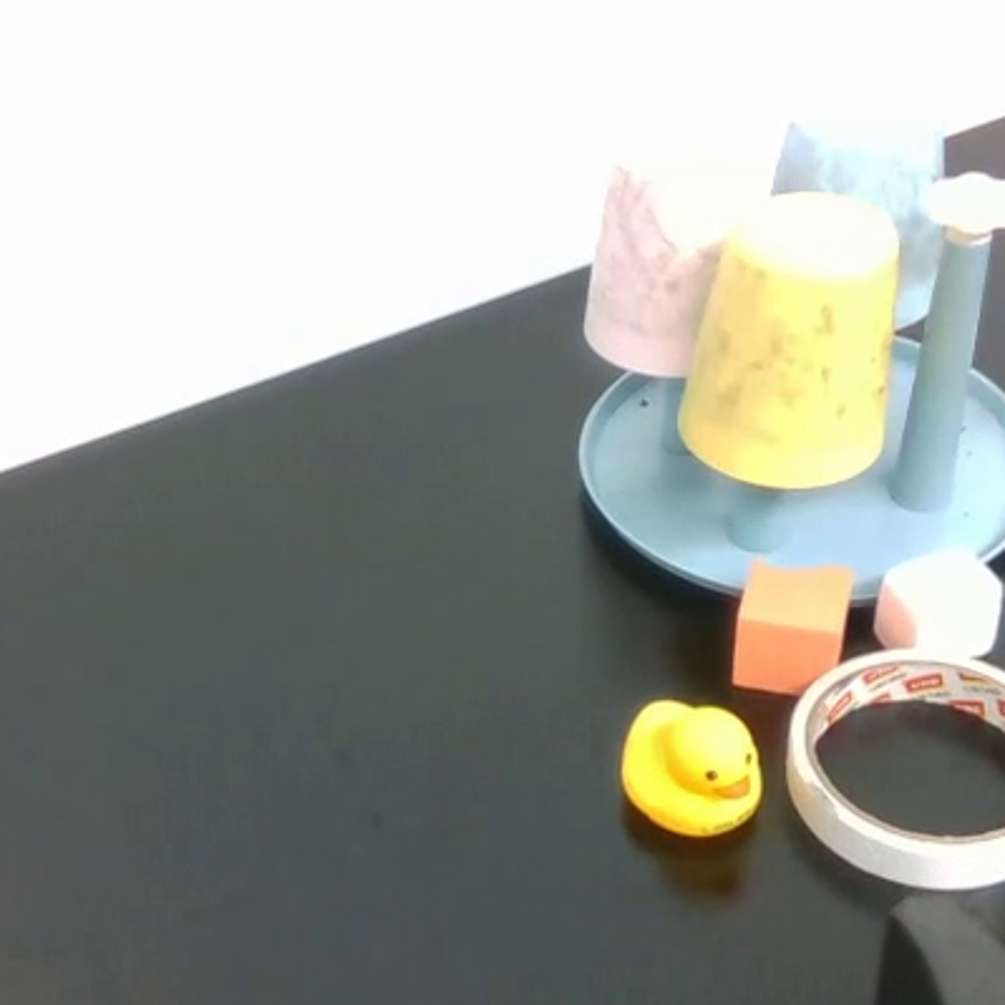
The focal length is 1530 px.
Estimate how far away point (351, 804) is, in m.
0.587
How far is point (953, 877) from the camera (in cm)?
53.7
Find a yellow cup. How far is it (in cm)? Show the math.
Location: (787, 404)
Edge pixels: (776, 488), (802, 194)
Size in the image = sqrt((802 - 776)**2 + (488 - 194)**2) = 295 px
Actual size ~ 11.3 cm
Distance from the camera = focal length * actual size / size in the image = 1530 * 11.3 / 295 = 58.6 cm
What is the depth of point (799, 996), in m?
0.510
